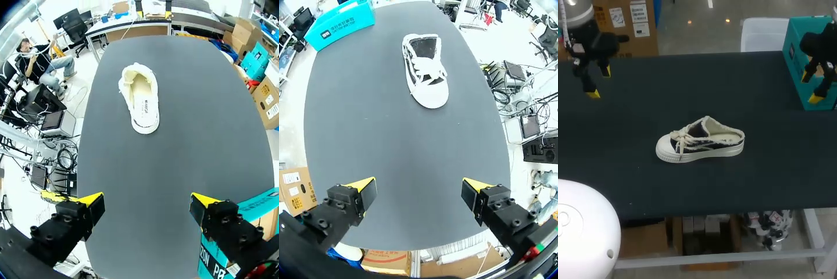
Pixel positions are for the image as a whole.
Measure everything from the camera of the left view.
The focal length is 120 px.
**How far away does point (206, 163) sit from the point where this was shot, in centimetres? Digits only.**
29.1

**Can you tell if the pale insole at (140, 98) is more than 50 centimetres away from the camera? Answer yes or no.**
no

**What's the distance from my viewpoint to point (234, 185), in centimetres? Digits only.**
25.7

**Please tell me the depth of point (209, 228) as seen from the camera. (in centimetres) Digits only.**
5.5

